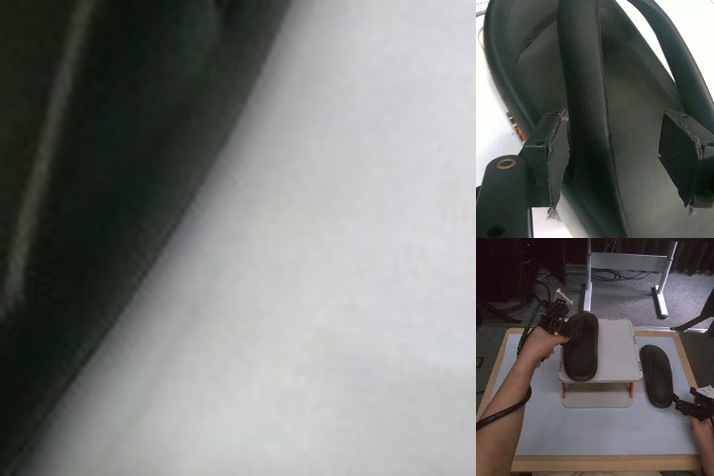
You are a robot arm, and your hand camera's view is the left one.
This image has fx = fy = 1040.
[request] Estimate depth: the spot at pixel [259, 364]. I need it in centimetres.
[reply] about 15.3 centimetres
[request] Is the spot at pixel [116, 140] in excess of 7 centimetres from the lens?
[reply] yes
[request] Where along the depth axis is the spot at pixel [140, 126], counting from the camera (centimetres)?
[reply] about 14.5 centimetres
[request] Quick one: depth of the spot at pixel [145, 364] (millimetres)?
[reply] about 152 millimetres
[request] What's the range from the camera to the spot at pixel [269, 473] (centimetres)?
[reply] about 14.1 centimetres
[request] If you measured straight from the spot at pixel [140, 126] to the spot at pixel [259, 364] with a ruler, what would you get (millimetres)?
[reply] about 39 millimetres
